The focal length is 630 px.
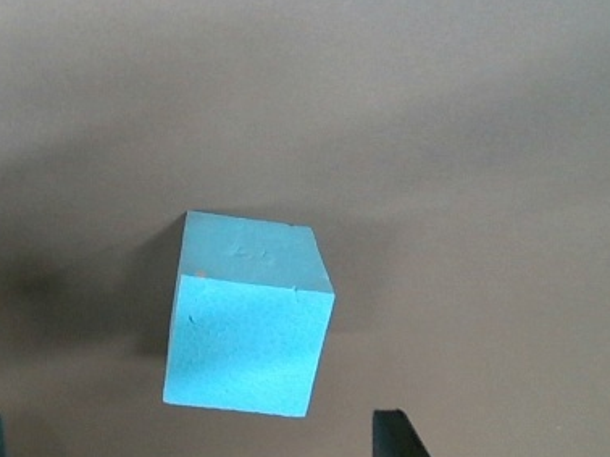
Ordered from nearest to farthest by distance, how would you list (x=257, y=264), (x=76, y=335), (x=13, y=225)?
(x=257, y=264)
(x=13, y=225)
(x=76, y=335)

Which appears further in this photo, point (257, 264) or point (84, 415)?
point (84, 415)

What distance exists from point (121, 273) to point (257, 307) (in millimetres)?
86

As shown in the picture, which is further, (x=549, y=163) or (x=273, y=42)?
(x=549, y=163)

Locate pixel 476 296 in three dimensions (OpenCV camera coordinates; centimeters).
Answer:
(8.2, 3.2, 31.8)

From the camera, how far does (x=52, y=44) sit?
0.801ft

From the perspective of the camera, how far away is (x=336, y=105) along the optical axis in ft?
0.888

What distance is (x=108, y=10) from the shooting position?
9.52 inches

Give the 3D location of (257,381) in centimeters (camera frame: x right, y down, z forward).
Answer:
(-2.0, 6.1, 25.4)

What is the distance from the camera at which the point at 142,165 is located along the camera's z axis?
0.889 feet

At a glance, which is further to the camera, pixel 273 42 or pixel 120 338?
pixel 120 338

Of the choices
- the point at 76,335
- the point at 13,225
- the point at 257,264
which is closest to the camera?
the point at 257,264

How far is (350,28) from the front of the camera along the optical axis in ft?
0.844

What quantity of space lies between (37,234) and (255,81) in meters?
0.123

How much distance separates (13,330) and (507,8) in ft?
0.882

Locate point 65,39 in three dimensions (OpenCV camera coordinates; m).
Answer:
(-0.099, -0.078, 0.244)

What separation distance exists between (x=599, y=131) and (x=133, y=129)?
206 millimetres

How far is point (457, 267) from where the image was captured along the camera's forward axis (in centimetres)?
31.0

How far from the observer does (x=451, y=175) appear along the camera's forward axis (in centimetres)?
29.0

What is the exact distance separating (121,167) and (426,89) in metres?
0.137

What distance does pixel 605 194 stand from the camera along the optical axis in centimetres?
30.3

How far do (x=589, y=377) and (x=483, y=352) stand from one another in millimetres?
60

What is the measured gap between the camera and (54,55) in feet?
0.807
